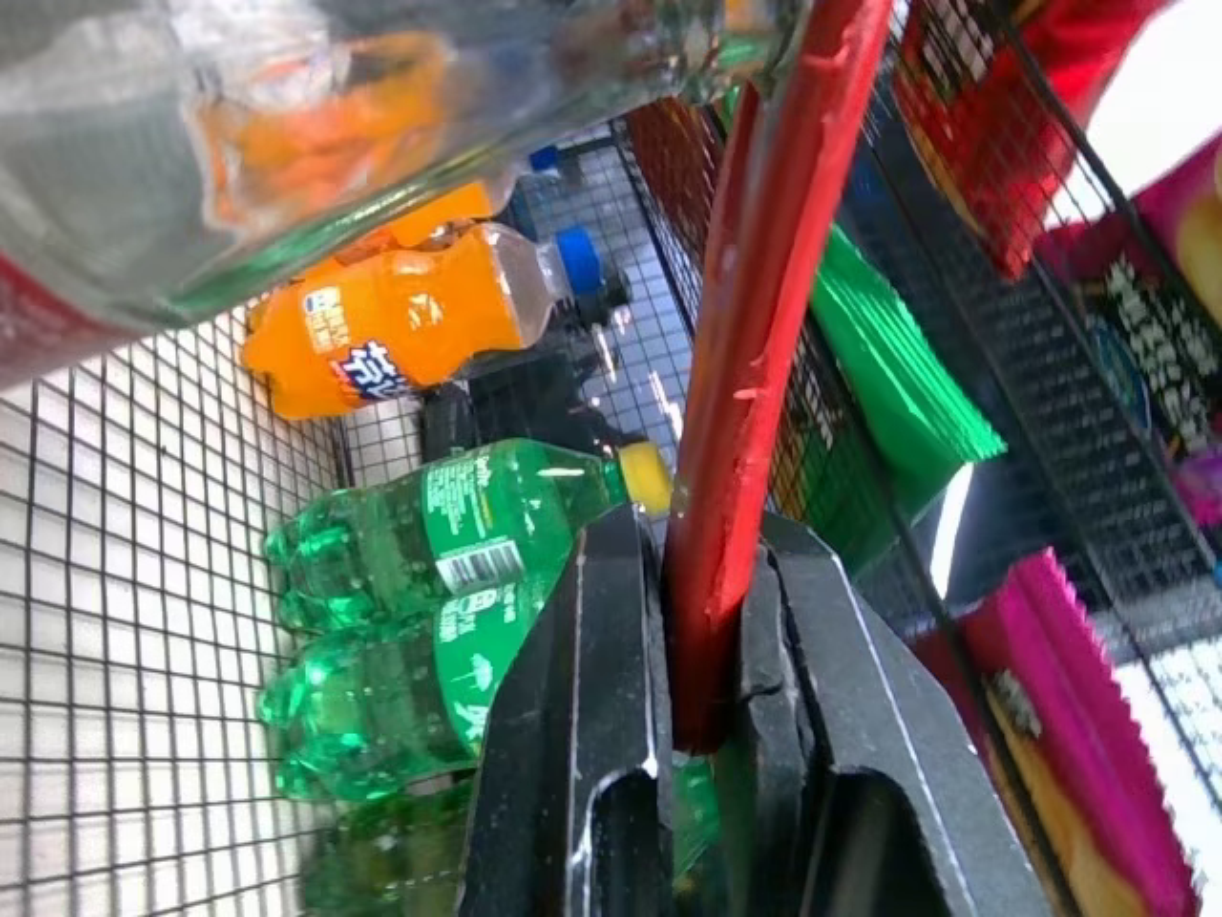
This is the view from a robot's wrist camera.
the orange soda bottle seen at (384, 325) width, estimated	2.2 inches
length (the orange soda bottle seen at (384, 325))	6.2 inches
